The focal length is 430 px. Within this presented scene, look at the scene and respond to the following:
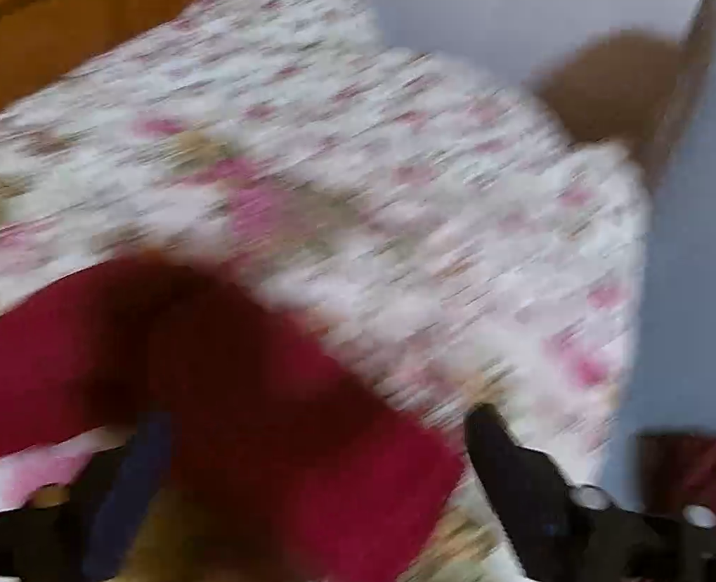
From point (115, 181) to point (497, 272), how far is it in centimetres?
34.4

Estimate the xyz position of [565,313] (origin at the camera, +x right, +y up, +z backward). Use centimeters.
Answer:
(17.2, -1.7, -33.0)

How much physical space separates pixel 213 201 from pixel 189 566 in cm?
27.1

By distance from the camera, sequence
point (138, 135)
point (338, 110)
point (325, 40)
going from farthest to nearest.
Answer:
1. point (325, 40)
2. point (338, 110)
3. point (138, 135)

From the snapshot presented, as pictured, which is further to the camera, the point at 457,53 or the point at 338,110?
the point at 457,53

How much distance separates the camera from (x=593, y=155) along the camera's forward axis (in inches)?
18.90

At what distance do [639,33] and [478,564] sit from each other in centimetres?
70.7

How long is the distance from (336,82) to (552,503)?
0.536 meters

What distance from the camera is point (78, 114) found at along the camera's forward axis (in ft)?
1.290

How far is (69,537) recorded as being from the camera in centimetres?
5.5

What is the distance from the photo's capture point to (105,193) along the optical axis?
330 millimetres

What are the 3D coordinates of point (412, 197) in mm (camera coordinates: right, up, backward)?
(48, 82, -376)

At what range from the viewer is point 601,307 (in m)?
0.344

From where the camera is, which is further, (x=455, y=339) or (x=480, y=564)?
(x=455, y=339)

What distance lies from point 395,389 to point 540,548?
195 millimetres

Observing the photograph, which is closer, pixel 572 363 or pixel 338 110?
pixel 572 363

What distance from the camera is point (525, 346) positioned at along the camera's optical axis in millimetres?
305

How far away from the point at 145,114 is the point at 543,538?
50.6 centimetres

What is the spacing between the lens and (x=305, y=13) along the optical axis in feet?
1.819

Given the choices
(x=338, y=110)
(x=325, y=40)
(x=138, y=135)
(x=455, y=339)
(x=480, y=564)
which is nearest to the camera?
(x=480, y=564)

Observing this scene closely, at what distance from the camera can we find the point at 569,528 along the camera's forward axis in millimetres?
65

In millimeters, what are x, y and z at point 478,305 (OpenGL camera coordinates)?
(91, -11, -319)

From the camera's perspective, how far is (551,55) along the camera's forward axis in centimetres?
57.6
